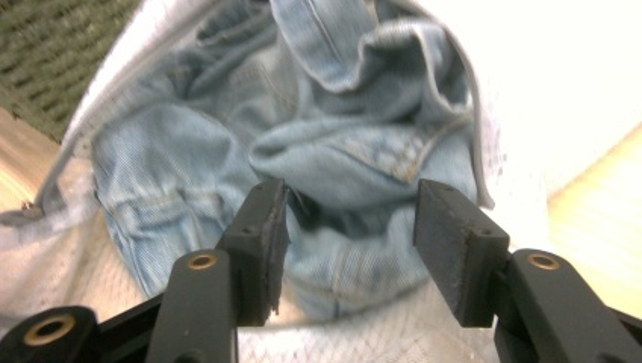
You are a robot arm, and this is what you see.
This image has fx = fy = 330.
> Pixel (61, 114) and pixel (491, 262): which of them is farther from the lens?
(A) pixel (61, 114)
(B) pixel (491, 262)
(A) pixel (61, 114)
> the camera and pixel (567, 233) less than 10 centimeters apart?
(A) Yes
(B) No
(B) No
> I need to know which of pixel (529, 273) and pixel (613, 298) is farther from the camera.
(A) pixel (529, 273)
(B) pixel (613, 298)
(B) pixel (613, 298)
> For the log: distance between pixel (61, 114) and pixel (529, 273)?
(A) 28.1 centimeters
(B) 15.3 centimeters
(A) 28.1 centimeters
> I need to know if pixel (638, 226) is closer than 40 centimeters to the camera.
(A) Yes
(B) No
(A) Yes
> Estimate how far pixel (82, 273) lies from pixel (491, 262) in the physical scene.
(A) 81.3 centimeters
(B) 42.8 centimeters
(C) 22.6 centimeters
(C) 22.6 centimeters
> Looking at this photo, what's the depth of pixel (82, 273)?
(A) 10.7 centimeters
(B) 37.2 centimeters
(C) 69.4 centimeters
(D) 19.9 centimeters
(D) 19.9 centimeters
